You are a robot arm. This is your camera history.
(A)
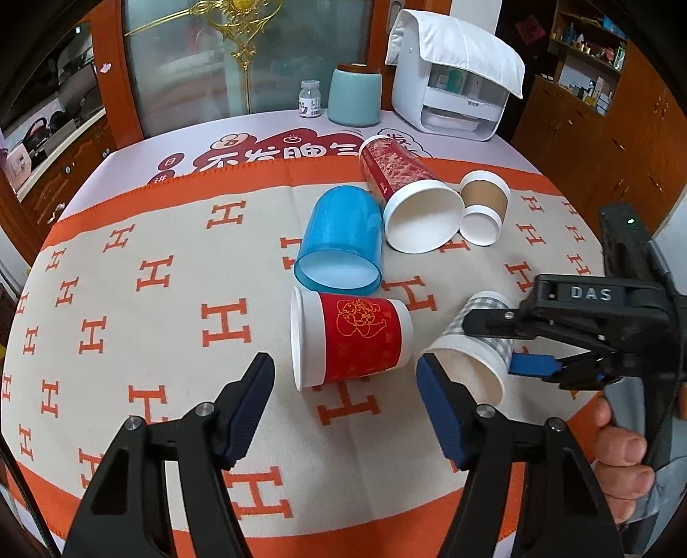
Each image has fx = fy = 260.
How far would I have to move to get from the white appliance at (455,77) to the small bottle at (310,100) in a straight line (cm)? 32.4 cm
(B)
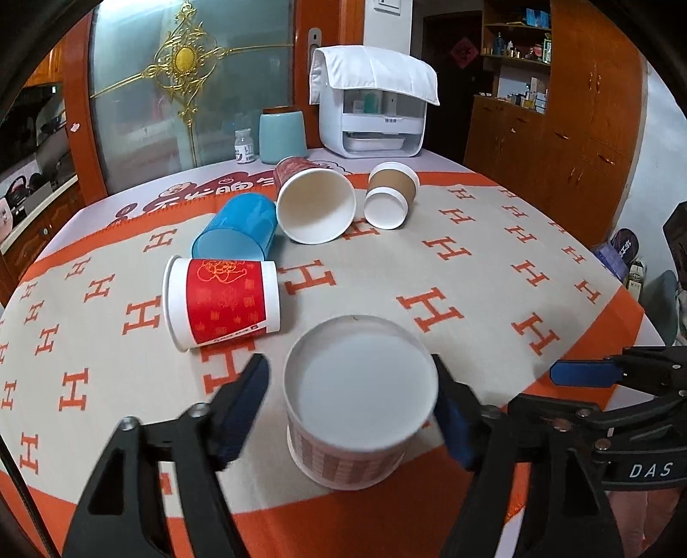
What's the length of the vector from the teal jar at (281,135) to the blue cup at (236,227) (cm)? 41.0 cm
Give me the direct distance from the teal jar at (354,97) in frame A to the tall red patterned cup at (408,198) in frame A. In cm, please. 35.5 cm
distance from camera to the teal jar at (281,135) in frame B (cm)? 49.7 cm
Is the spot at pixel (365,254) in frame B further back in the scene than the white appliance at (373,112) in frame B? nope
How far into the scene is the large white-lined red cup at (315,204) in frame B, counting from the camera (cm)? 28.0 cm
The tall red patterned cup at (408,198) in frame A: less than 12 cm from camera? nope
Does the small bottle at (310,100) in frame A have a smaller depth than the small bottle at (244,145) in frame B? yep
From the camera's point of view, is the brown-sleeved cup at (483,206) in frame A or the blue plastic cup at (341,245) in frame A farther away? the brown-sleeved cup
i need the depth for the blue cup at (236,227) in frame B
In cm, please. 20.8 cm
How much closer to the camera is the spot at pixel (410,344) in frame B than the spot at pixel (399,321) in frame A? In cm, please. 7.7 cm
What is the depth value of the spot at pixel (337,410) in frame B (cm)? 8.0 cm
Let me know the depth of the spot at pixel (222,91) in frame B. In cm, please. 50.6 cm
